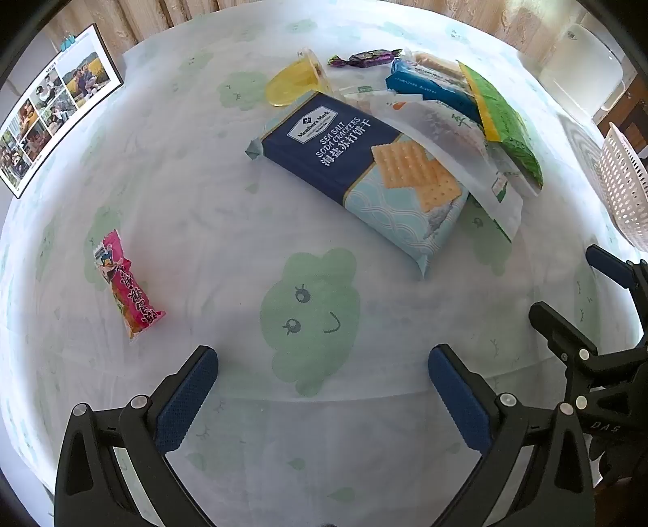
The scene depth at the tabletop at <227, 243> is 122 millimetres.
From the lens, pixel <337, 280> is about 116 millimetres away.
The depth of pixel <216, 279> is 117 millimetres.
By my estimate, pixel <390, 95> is 120 millimetres from the camera.
The range from the camera to pixel <313, 329> is 111 millimetres.
By my estimate, pixel <446, 276> is 117 millimetres from the camera.
Pixel <303, 114> sits 122 millimetres from the camera.
Along the camera's viewing axis, pixel <407, 172> is 109 millimetres out.
